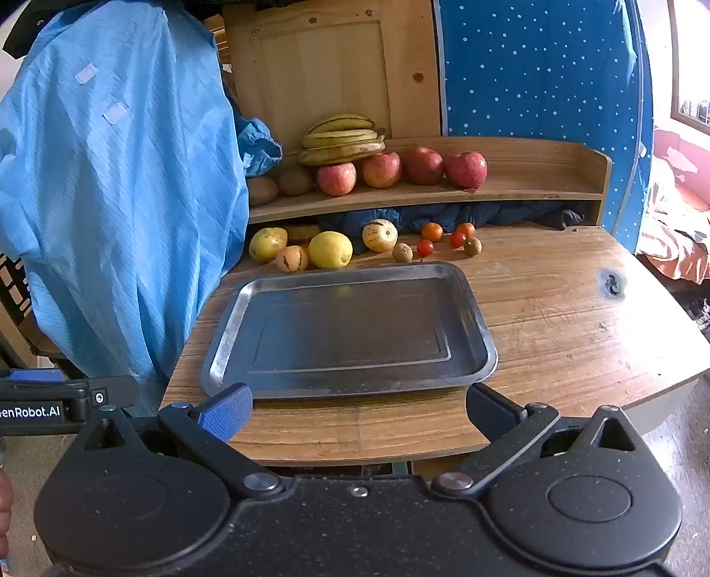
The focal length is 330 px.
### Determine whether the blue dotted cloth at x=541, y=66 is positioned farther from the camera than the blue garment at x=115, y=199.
yes

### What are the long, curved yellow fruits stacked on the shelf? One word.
Bananas

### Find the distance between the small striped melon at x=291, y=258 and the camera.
approx. 17.2 inches

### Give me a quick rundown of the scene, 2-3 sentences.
A black two-jaw gripper faces a wooden table with a metal tray on it. Assorted fruit is lined up behind the tray, and more fruit sits on a low wooden shelf at the back. Blue sheeting hangs on the left, with a blue dotted cloth at the back right.

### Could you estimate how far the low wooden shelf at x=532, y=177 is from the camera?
approx. 20.4 inches

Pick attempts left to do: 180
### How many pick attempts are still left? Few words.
180 pick attempts

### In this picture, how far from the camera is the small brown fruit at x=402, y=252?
approx. 17.8 inches

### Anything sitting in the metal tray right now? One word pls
No

